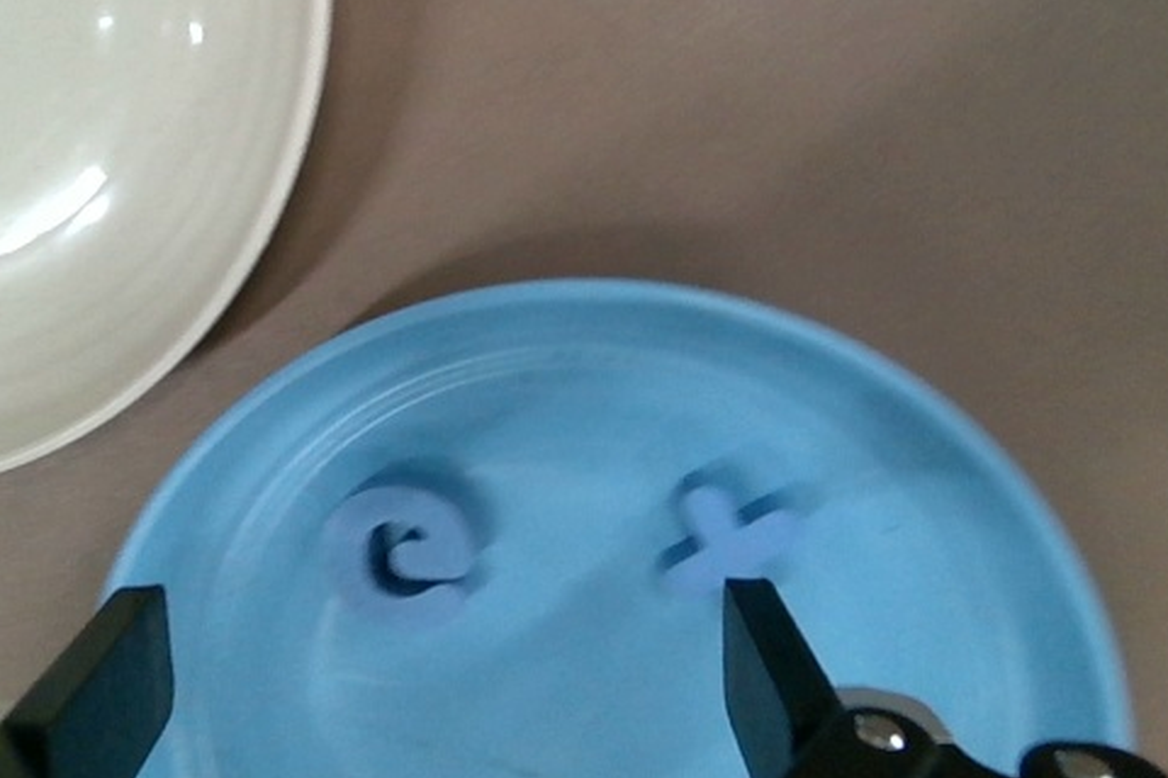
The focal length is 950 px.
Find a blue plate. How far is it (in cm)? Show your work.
Pixel: (560, 409)
Edges: (120, 557), (1076, 557)
Apparent size = 1076 − 120 = 956 px
True size ≈ 17.5 cm
Distance from the camera = focal length × true size ÷ apparent size = 950 × 17.5 ÷ 956 = 17.4 cm
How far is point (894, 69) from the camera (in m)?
0.183
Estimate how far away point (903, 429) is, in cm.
17.4
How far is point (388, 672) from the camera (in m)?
0.205
